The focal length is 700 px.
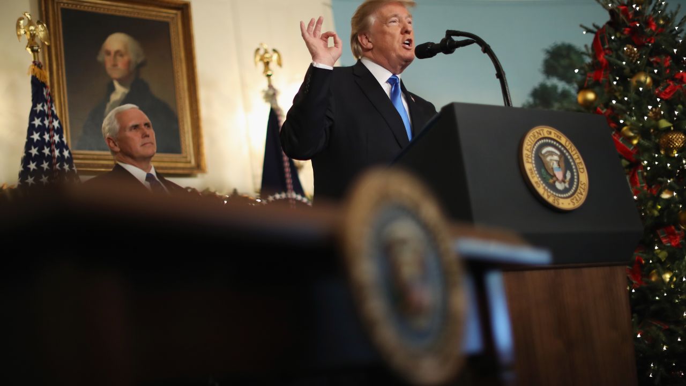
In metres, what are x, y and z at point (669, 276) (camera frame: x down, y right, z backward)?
(0.46, 1.79, -3.85)

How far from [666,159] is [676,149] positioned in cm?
8

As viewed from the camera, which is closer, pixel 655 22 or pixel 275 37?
pixel 655 22

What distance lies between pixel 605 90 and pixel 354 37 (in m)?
2.52

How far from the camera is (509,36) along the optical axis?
8945 mm

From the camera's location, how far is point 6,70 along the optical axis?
15.1ft

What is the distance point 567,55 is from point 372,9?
7.40m

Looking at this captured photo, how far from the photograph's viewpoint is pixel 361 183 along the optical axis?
2.48ft

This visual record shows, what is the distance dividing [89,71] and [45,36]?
0.59m

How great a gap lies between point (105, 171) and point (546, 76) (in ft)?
20.6

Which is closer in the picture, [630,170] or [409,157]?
[409,157]

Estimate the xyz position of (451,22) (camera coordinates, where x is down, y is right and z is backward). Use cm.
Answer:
(-207, 132, -852)

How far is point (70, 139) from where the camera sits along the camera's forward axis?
465 cm

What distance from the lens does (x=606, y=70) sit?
4508 mm

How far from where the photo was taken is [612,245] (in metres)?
1.60

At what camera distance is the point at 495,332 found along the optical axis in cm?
104

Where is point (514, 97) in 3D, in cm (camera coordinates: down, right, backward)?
(-121, 217, -889)

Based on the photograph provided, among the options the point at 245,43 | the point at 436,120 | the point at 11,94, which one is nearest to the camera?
the point at 436,120

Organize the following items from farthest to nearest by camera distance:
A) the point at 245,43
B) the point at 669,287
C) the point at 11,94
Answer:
the point at 245,43 → the point at 11,94 → the point at 669,287

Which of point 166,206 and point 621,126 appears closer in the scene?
point 166,206

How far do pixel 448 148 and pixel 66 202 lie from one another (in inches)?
38.3

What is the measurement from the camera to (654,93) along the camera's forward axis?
14.2 feet

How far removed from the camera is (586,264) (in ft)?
4.97
